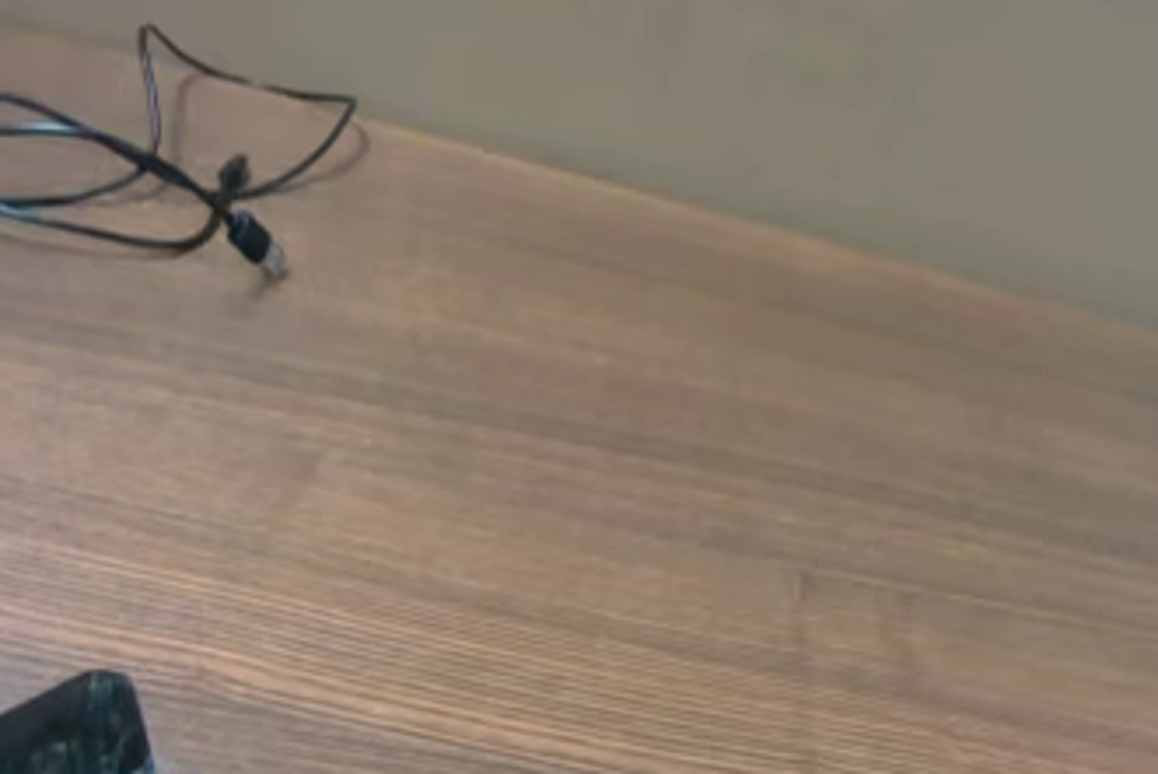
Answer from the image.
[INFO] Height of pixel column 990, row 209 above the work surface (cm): 3.7
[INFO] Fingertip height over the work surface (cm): 17.2
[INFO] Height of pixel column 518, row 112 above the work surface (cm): 1.9
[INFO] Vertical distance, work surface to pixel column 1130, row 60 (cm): 13.7
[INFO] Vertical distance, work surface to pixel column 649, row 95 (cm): 4.8
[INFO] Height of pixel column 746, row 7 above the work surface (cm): 10.7
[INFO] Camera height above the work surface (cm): 24.6
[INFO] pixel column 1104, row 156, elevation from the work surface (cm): 8.4
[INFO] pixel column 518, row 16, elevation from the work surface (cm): 7.0
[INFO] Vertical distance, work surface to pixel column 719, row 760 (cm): 0.0
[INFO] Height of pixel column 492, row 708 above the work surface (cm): 0.0
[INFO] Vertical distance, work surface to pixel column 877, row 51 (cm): 10.4
